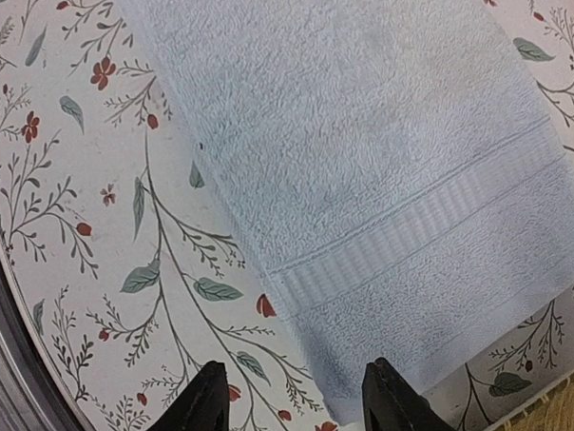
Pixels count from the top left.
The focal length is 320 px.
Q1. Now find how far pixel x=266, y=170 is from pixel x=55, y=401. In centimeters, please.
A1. approx. 24.0cm

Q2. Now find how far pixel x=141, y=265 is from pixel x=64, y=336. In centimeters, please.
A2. approx. 8.2cm

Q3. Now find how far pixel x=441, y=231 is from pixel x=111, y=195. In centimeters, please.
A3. approx. 16.5cm

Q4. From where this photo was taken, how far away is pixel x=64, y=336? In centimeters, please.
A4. approx. 15.9cm

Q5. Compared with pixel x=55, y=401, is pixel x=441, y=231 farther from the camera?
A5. no

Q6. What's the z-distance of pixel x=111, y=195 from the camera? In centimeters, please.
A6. approx. 15.2cm

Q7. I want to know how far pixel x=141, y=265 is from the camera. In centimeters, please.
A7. approx. 15.2cm

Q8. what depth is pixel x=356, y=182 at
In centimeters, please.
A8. approx. 14.3cm

